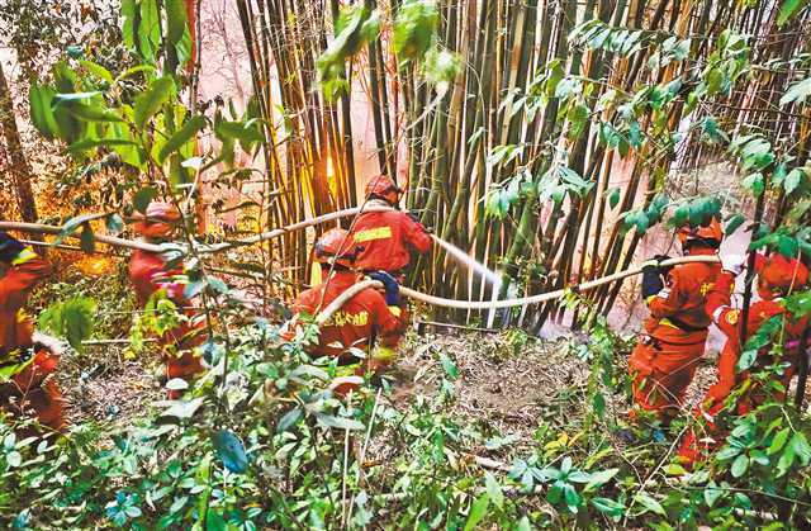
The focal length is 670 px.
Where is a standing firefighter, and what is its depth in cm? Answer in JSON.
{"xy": [758, 316], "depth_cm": 452.4}
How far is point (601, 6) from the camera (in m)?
5.385
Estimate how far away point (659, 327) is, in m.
5.179
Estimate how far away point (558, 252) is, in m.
6.635
